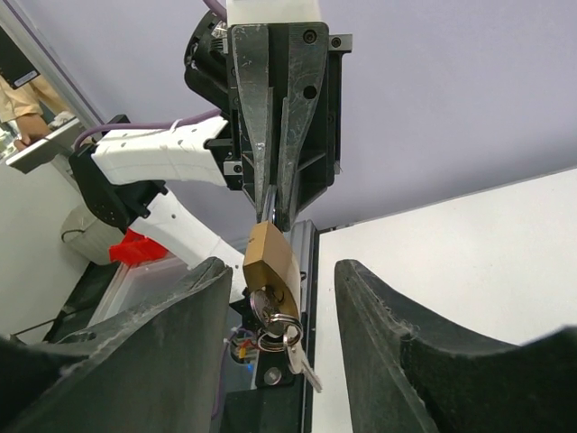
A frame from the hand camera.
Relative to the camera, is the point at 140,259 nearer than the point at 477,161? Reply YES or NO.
NO
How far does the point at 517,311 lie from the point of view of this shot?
55.3 cm
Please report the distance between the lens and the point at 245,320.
66.3 cm
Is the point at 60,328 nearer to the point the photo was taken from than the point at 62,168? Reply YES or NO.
YES
